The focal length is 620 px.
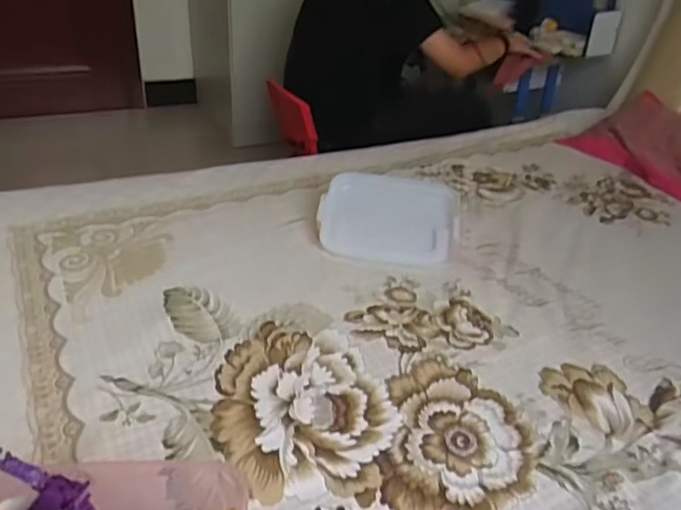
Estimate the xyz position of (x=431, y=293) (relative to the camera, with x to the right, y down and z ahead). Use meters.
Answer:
(0.157, 0.066, 1.066)

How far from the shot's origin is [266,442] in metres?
0.773

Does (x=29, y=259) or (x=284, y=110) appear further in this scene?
(x=284, y=110)

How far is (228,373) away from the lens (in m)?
0.872

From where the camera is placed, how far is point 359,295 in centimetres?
104.3

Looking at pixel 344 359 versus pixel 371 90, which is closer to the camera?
pixel 344 359

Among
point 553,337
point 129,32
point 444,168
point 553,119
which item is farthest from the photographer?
point 129,32

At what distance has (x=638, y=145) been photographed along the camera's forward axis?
1471 mm

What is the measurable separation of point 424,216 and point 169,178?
0.542 metres

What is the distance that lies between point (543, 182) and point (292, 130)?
0.787 meters

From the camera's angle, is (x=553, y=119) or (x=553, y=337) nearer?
(x=553, y=337)

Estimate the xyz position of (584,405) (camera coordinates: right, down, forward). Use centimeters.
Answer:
(35.1, 21.7, 87.1)

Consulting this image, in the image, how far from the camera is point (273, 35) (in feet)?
7.441

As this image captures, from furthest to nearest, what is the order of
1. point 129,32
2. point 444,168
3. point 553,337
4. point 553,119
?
point 129,32, point 553,119, point 444,168, point 553,337

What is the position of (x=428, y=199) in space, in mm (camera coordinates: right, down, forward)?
(174, -109, 1216)

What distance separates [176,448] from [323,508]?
19.7 centimetres

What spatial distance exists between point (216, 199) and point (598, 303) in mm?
755

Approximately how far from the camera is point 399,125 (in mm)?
1859

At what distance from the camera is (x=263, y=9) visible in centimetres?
221.1

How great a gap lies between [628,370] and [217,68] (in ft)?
7.020

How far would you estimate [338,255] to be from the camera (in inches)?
45.04

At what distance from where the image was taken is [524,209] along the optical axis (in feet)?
4.228

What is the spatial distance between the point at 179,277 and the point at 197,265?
1.80 inches
